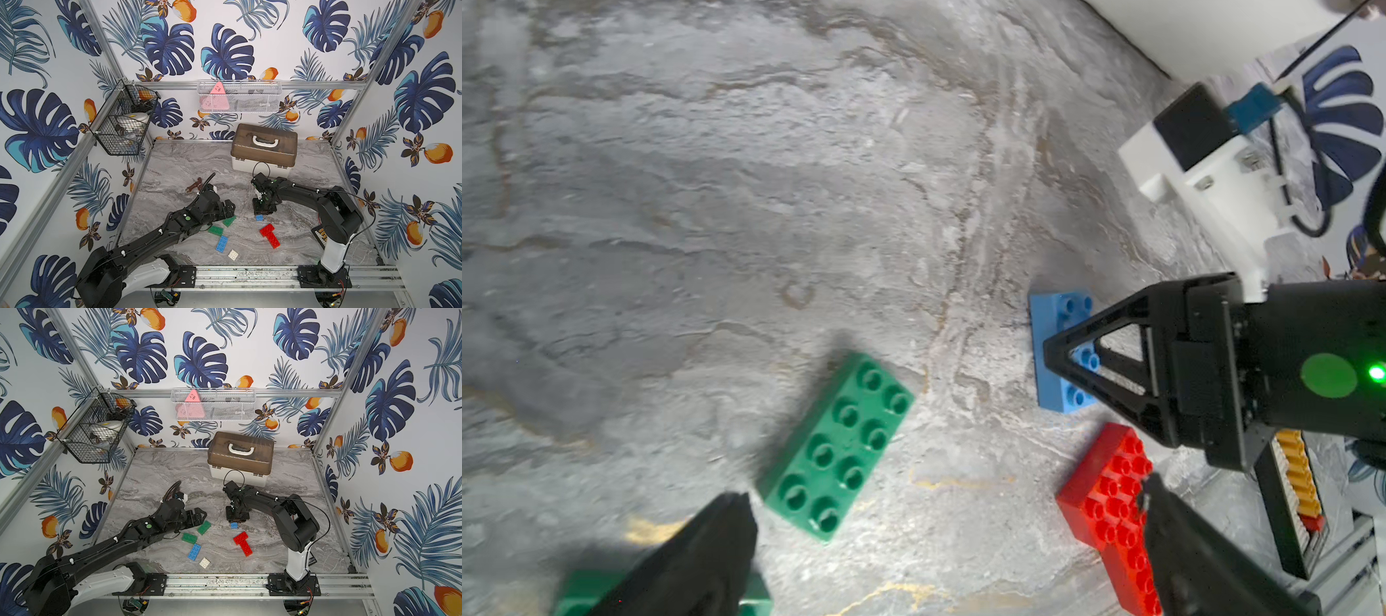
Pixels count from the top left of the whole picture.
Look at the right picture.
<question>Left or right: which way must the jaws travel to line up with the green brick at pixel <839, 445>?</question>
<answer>left</answer>
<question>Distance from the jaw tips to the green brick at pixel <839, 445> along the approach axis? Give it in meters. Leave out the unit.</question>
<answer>0.067</answer>
